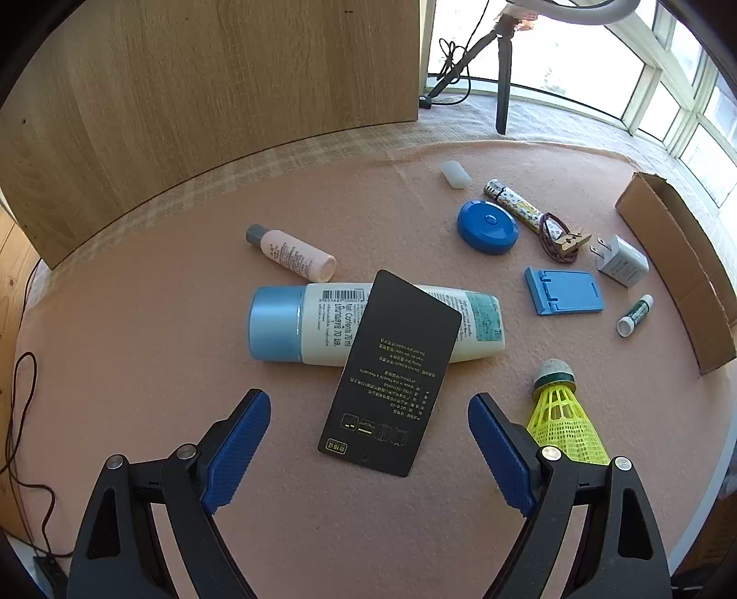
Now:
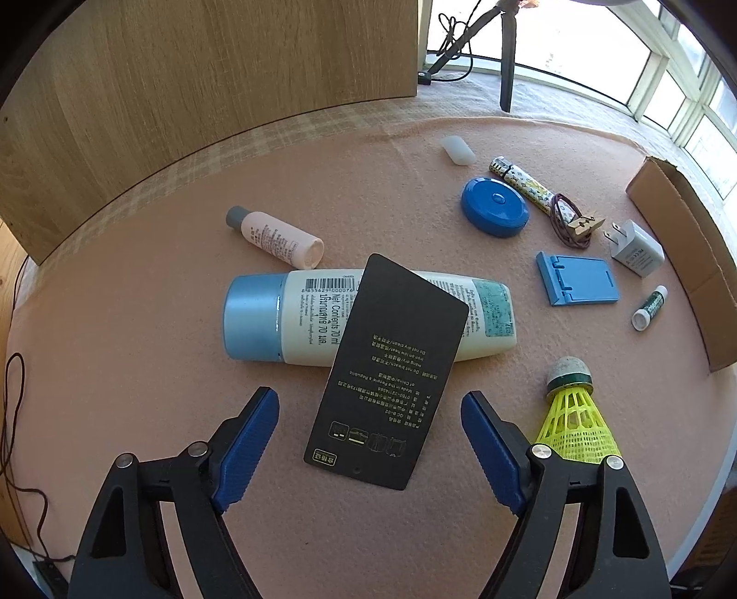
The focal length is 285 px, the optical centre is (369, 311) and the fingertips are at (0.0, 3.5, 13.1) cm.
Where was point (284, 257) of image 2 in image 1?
[301, 272]
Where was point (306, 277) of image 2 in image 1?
[323, 289]
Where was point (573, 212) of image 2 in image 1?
[561, 229]
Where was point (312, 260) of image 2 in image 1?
[326, 275]
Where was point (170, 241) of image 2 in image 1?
[190, 253]
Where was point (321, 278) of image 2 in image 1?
[335, 290]
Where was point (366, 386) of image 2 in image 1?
[374, 382]
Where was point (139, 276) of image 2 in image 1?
[160, 284]
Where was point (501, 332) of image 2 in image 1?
[490, 337]
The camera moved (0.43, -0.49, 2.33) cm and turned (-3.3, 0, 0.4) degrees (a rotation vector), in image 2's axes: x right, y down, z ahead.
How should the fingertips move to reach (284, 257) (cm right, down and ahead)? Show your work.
Match in image 1: (301, 272)
Lens distortion: too large to triangulate
Depth by eye ≈ 16.2 cm
Right of the camera ≈ -5.0 cm
Down from the camera ≈ -3.2 cm
Offset = (right, down, depth) - fingertips = (-5.0, -3.2, 16.2) - (0.0, 3.5, 13.1) = (-5.0, -6.7, 3.1) cm
Would the fingertips close on that exact spot? no
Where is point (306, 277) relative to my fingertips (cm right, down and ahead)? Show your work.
Match in image 1: (323, 289)
Lens distortion: small
Corrected for the turn = (323, 289) rotated by (3.3, 0, -0.4) degrees = (323, 273)
Shift in x = 323 - 306 = 17 px
Pixels from centre = 323 - 369 = -46 px
Depth = (focal length * move right - pixels from centre * move ahead) / shift = (285 * 0.43 - (-46) * 2.33) / 17 = (122.55 - (-107.18)) / 17 = 229.73 / 17 = 13.5 cm
Right of the camera = (x - centre x) * depth / focal length = (306 - 369) * 13.5 / 285 = -3.0 cm
Down from the camera = (y - centre y) * depth / focal length = (277 - 311) * 13.5 / 285 = -1.6 cm
Offset = (right, down, depth) - fingertips = (-3.0, -1.6, 13.5) - (0.0, 3.5, 13.1) = (-3.0, -5.1, 0.4) cm
Would the fingertips close on that exact spot? no
